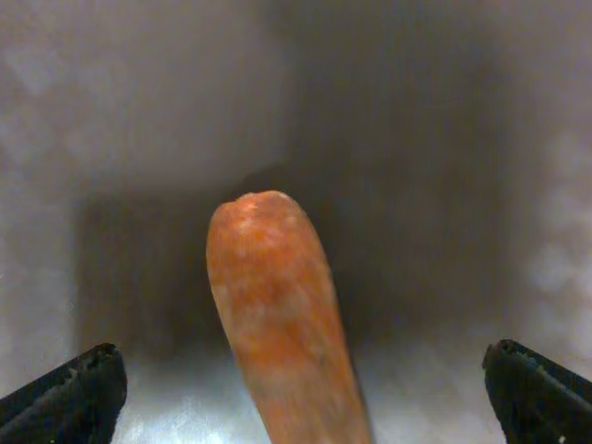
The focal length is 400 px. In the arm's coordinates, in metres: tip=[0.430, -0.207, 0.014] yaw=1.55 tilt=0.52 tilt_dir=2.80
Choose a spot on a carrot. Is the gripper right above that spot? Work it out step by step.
Carrot: pixel (274, 307)
Spot straight below the gripper: (299, 364)
Error right in the picture ≈ -0.006 m
Error up in the picture ≈ 0.014 m
Picture right, in the arm's axes = (cos(yaw), sin(yaw)) = (cos(1.55), sin(1.55)) = (0.021, 1.000)
Picture up, in the arm's axes = (-sin(yaw), cos(yaw)) = (-1.000, 0.021)
Move = error right * picture right + error up * picture up = -0.006 * (0.021, 1.000) + 0.014 * (-1.000, 0.021) = (-0.014, -0.006) m
Target = tip + move = (0.430, -0.207) + (-0.014, -0.006) = (0.416, -0.213) m
Length of the move = sqrt((-0.014)^2 + (-0.006)^2) = 0.015 m
Lined up (within 0.02 m)? 0.015 < 0.02, so yes
